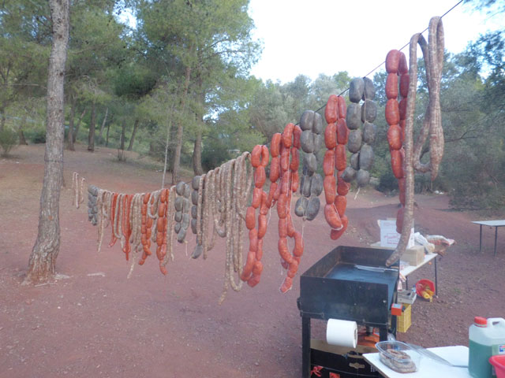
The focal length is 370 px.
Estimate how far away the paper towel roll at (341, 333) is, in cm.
285.4
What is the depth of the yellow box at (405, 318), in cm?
469.1
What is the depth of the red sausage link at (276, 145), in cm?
290.4
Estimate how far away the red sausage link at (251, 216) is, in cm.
296.5
